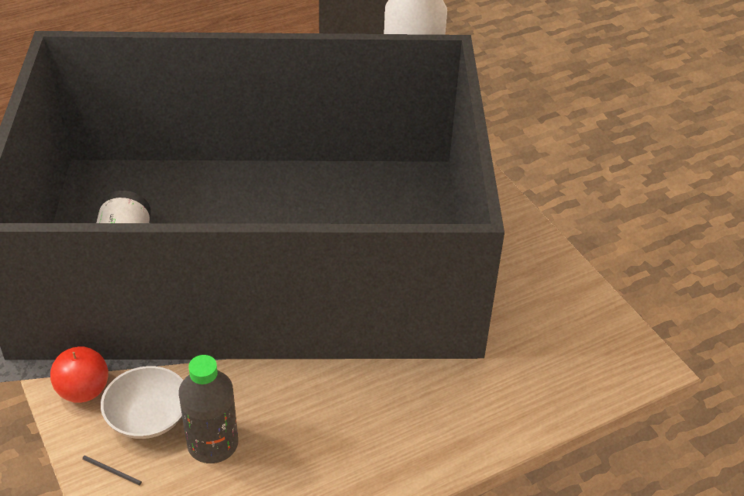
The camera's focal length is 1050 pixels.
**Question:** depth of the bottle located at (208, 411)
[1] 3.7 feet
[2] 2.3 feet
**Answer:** [1]

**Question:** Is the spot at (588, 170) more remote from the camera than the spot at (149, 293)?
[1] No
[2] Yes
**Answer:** [2]

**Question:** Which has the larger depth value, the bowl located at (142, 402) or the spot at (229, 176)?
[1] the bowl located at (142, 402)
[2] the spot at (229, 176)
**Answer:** [2]

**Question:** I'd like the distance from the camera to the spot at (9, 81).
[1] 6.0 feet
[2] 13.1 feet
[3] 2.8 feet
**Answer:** [1]

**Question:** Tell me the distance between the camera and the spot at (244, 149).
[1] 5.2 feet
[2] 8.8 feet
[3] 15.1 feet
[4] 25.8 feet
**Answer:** [1]

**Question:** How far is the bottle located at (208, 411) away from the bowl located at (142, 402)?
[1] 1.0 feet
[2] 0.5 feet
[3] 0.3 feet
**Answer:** [2]

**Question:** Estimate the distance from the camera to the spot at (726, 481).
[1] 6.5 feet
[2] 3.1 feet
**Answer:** [1]

